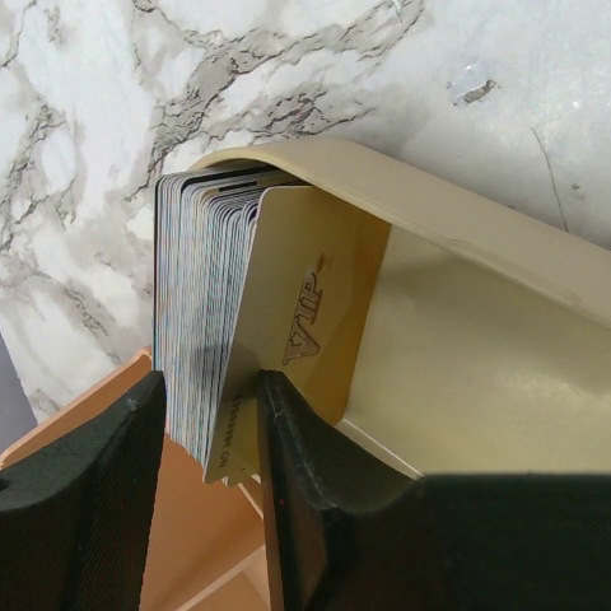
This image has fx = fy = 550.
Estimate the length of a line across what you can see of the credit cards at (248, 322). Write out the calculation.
True size ~ 6.6 cm
Endpoints: (155, 321), (363, 325)
Size in pixels = sqrt((363 - 155)**2 + (325 - 321)**2) = 208 px
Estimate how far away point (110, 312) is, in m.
0.29
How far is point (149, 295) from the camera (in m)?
0.26
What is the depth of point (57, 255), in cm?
30.6
